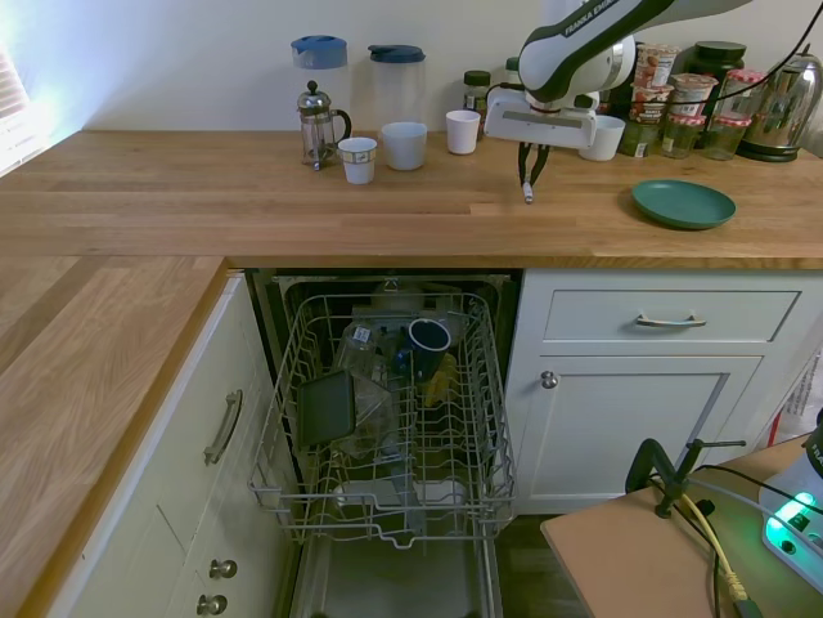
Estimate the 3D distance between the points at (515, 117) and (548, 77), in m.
0.205
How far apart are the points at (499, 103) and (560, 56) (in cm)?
21.9
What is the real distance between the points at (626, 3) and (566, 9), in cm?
19.0
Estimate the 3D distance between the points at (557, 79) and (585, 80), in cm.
5.4
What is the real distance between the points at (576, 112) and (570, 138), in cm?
5.2
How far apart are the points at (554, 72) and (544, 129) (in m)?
0.221
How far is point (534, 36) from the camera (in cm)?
71.1
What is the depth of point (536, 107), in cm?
87.9
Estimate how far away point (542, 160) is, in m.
0.960
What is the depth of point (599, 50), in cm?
64.4
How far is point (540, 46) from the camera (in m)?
0.698
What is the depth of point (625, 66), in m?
0.739
